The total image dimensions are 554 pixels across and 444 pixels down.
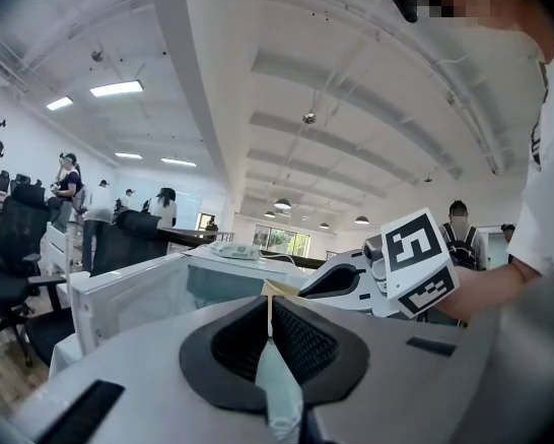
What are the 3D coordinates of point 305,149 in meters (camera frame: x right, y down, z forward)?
(0.837, -2.056, 4.112)

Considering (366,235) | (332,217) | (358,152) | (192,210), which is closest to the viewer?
(358,152)

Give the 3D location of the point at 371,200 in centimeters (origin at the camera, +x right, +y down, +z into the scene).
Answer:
(397.2, -88.3, 586.5)

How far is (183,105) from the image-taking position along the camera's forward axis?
2681 millimetres

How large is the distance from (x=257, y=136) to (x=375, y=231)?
569.3 cm

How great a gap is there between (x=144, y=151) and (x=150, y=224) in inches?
248.13

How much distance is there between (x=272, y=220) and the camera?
6360 mm

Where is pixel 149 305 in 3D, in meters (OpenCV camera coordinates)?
(-0.268, 0.179, 0.243)

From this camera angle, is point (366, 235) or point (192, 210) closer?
point (192, 210)

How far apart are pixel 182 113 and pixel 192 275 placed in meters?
4.283

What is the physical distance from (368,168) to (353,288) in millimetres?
5204

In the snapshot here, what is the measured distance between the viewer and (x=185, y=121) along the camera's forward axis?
3257 mm

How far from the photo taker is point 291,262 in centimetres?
73.5

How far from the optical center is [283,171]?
205.76 inches

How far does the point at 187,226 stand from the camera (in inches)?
187.76

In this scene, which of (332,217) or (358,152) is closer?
(358,152)

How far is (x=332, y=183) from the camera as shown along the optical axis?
17.817 ft

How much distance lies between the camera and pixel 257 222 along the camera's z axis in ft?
20.565

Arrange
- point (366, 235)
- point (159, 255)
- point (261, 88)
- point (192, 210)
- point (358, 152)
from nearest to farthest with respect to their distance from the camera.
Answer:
1. point (159, 255)
2. point (261, 88)
3. point (358, 152)
4. point (192, 210)
5. point (366, 235)

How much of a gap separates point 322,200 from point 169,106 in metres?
6.208

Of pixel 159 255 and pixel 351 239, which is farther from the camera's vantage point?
pixel 351 239

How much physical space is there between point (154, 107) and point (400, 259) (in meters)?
4.938

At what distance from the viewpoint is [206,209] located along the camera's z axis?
16.920 ft
